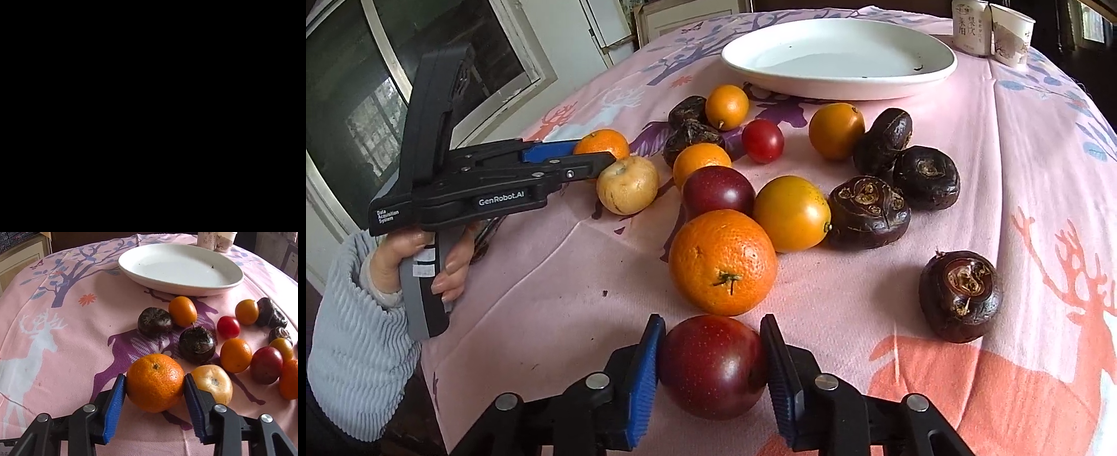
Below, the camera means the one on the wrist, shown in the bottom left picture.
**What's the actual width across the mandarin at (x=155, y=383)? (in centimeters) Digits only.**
4.1

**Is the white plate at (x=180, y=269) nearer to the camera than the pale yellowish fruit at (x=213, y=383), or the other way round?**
pale yellowish fruit

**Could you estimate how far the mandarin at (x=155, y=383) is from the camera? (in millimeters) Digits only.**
106

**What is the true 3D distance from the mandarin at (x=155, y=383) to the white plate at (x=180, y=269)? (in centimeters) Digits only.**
28.0

